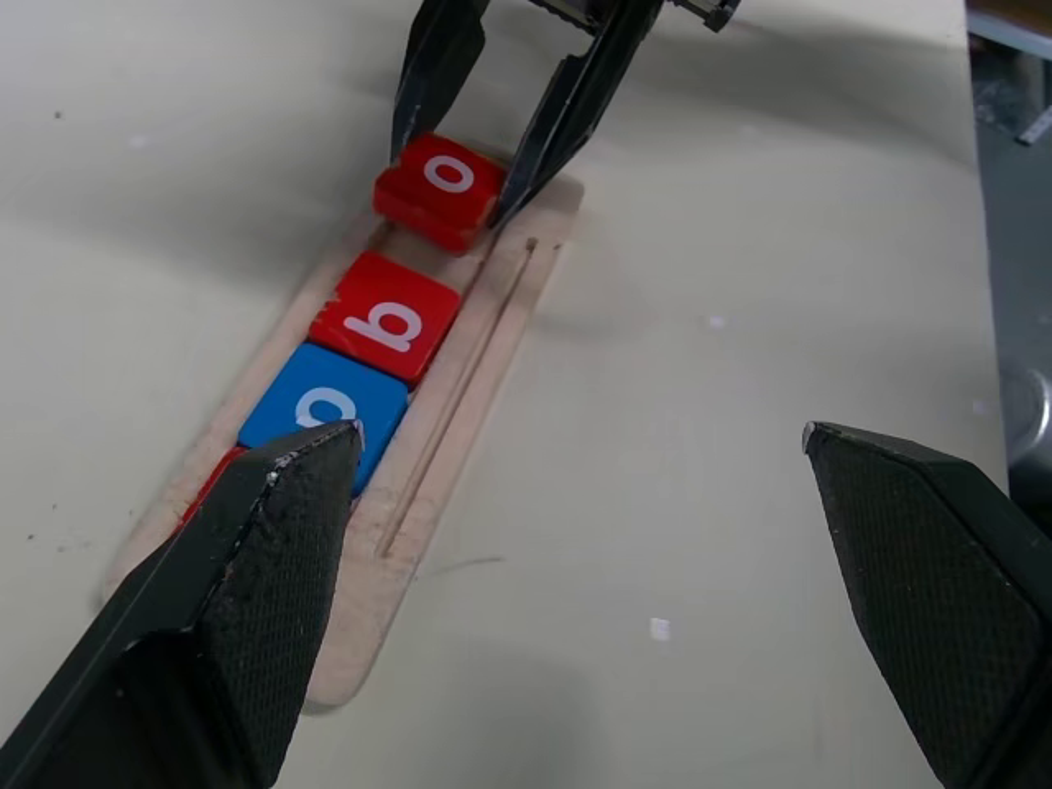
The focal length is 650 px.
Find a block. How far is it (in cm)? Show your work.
Location: (439, 189)
Opposite edges: (392, 166), (489, 215)
Size in pixels = √((489 - 392)² + (215 - 166)²) = 109 px
Physical size ≈ 3.1 cm
Depth = focal length · physical size / size in pixels = 650 · 3.1 / 109 = 18.5 cm
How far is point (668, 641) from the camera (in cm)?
14.8
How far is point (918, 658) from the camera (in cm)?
7.4
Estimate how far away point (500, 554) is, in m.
0.152
